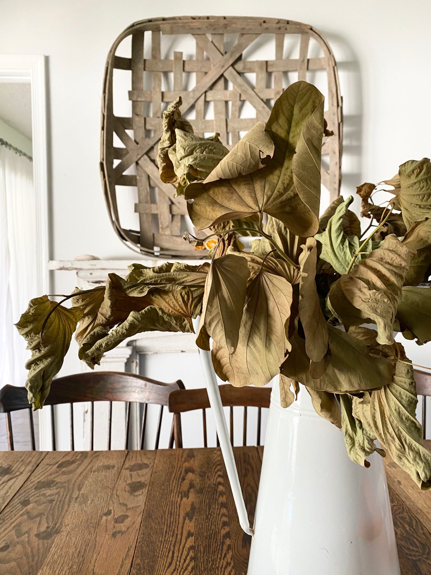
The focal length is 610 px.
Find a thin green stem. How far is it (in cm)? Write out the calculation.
Location: (368, 240)
Edge pixels: (346, 272), (393, 205)
Apparent span = √((393 − 346)² + (272 − 205)²) = 82 px
True span ≈ 9.5 cm
Depth = focal length × true span ÷ apparent span = 610 × 9.5 ÷ 82 = 70.7 cm
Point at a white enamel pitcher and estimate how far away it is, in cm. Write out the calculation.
Location: (311, 495)
Edge pixels: (202, 351), (368, 573)
Apparent span = √((368 − 202)² + (573 − 351)²) = 277 px
True span ≈ 35.8 cm
Depth = focal length × true span ÷ apparent span = 610 × 35.8 ÷ 277 = 78.8 cm
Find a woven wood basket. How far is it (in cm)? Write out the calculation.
Location: (209, 90)
Edge pixels: (104, 190), (305, 25)
Apparent span = √((305 − 104)² + (190 − 25)²) = 260 px
True span ≈ 112.1 cm
Depth = focal length × true span ÷ apparent span = 610 × 112.1 ÷ 260 = 263.0 cm
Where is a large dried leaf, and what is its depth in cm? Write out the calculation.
Location: (279, 175)
Edge pixels: (201, 229), (322, 97)
Apparent span = √((322 − 201)² + (229 − 97)²) = 179 px
True span ≈ 18.5 cm
Depth = focal length × true span ÷ apparent span = 610 × 18.5 ÷ 179 = 63.0 cm
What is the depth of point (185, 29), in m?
2.538
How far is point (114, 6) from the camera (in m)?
2.635
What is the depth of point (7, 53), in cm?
263.0
